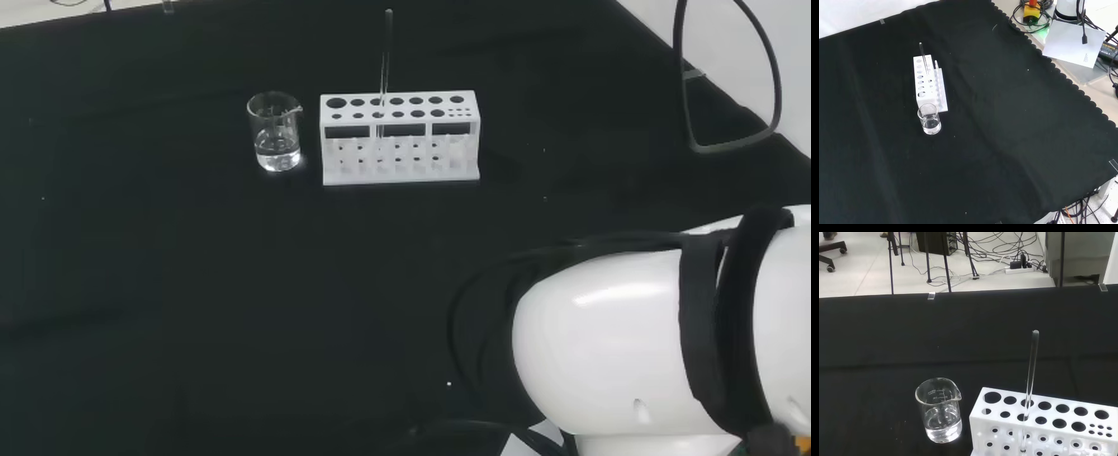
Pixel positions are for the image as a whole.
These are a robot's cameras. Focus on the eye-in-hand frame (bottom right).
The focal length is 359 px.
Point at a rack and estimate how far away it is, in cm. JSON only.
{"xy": [1046, 435], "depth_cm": 54.3}
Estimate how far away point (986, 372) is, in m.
0.778
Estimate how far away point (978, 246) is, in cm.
330.6
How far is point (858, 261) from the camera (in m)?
2.988
